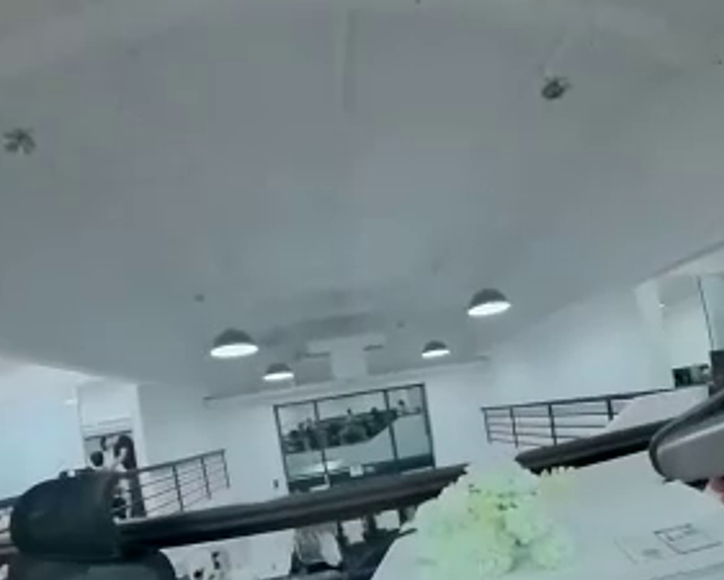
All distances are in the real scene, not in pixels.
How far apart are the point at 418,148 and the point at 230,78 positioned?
1.651 meters

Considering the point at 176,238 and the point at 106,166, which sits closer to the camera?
the point at 106,166

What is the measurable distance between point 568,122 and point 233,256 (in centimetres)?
371.7

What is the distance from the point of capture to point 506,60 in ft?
9.083

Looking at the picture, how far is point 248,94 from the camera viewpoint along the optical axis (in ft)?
9.595

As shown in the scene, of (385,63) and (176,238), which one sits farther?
(176,238)

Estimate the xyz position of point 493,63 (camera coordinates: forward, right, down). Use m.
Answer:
(2.797, 0.908, -1.746)

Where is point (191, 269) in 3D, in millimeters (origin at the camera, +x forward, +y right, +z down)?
(4611, -1989, -299)

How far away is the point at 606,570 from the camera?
237mm

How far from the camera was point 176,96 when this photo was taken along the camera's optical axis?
2795 millimetres

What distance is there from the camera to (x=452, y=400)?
807.1 cm

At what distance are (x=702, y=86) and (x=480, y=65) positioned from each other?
1.819 m

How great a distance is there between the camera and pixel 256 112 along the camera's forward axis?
3.079 metres

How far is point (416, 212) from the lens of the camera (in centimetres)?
438.7

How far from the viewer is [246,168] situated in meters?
3.585

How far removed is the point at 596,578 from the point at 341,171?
12.544 ft

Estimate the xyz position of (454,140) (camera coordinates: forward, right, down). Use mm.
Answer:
(3501, 789, -1364)

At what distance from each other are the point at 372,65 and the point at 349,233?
2058mm

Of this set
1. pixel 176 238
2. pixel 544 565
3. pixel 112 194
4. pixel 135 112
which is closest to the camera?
pixel 544 565

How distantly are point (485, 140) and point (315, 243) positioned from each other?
2198 millimetres

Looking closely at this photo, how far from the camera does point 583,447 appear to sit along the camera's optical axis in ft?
2.910

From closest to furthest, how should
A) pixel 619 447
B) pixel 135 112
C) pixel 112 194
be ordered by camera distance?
pixel 619 447, pixel 135 112, pixel 112 194

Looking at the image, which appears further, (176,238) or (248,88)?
(176,238)
